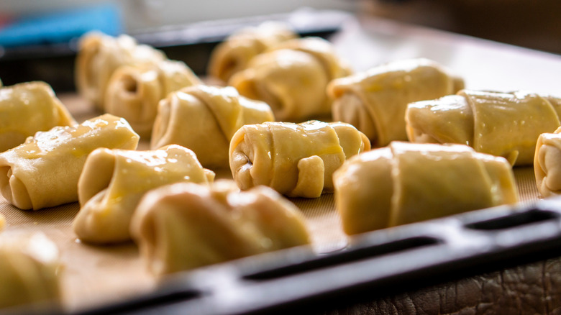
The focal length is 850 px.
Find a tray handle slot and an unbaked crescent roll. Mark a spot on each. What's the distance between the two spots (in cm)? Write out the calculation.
Tray handle slot: pixel (346, 257), depth ≈ 28.7 cm
Unbaked crescent roll: pixel (418, 185), depth ≈ 33.4 cm
Difference across the image ≈ 3.9 cm
Depth difference = 33.4 − 28.7 = 4.7 cm
Straight-line distance = √(difference across the image² + depth difference²) = √(3.9² + 4.7²) = 6.1 cm
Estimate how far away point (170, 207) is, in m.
0.30
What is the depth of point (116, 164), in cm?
37.2
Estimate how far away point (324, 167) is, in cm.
42.6
